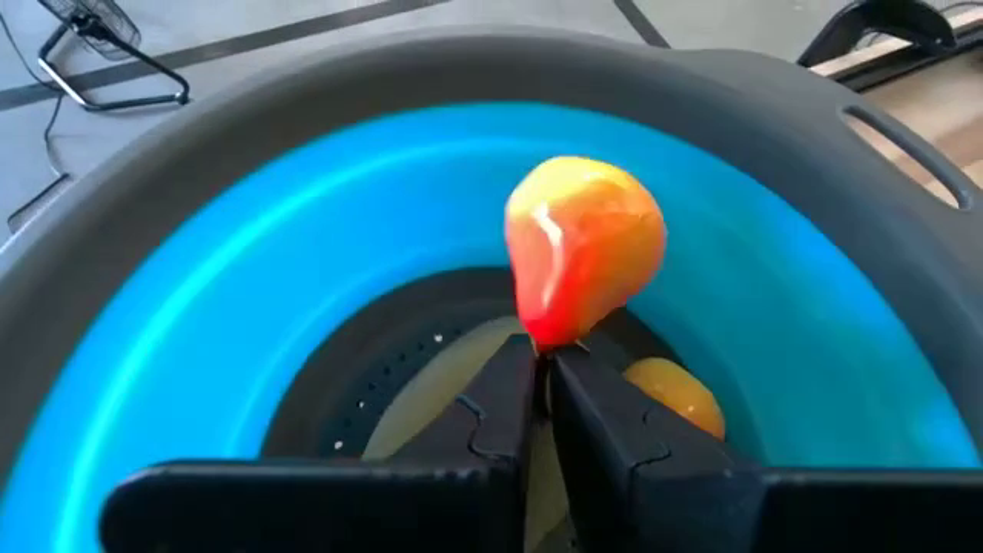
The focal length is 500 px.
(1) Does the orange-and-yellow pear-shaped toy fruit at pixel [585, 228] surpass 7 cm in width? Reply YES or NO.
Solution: NO.
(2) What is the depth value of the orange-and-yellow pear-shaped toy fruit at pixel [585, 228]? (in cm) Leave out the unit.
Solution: 9.3
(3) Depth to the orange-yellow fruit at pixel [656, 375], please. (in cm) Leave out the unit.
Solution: 14.3
